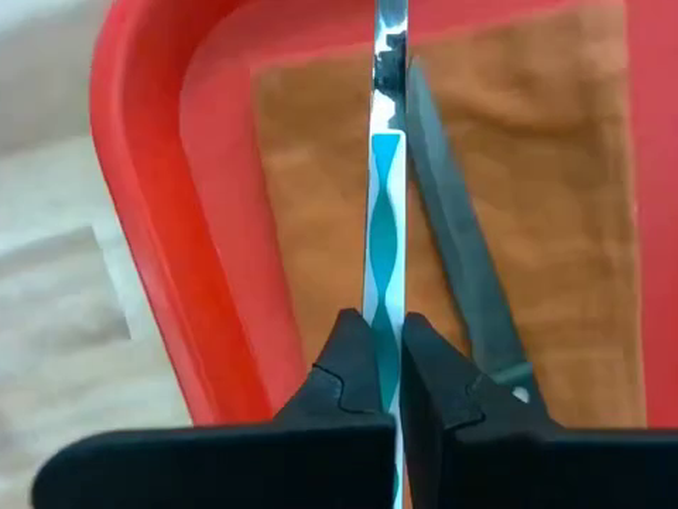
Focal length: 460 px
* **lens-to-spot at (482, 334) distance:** 161 mm
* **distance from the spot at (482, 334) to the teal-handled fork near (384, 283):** 81 mm
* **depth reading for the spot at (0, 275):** 172 mm
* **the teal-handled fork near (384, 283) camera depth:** 96 mm
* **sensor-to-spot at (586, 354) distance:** 165 mm
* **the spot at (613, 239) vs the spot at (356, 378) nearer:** The spot at (356, 378)
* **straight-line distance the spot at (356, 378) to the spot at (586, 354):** 130 mm
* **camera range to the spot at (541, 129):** 150 mm
